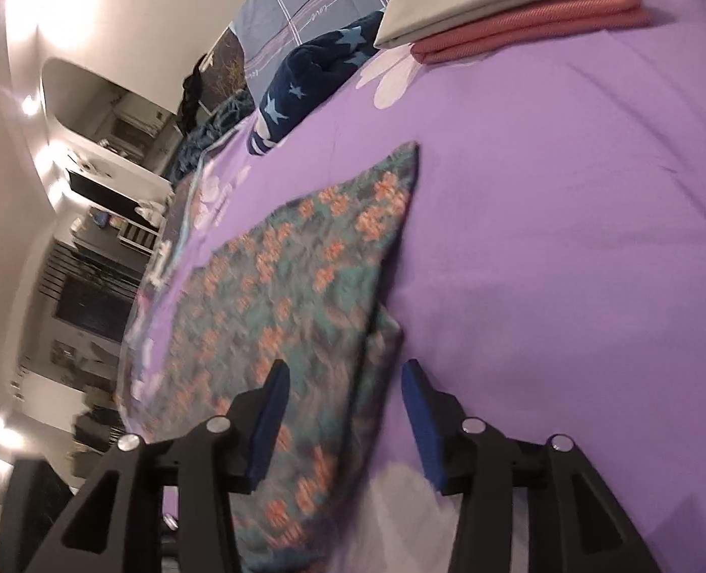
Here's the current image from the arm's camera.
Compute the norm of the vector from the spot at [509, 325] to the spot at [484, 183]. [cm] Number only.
6.5

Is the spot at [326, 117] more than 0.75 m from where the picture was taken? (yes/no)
No

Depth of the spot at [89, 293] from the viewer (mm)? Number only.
3817

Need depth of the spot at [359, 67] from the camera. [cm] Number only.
34.3

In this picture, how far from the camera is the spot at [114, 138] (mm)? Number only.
2846

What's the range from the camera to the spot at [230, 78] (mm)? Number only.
1056

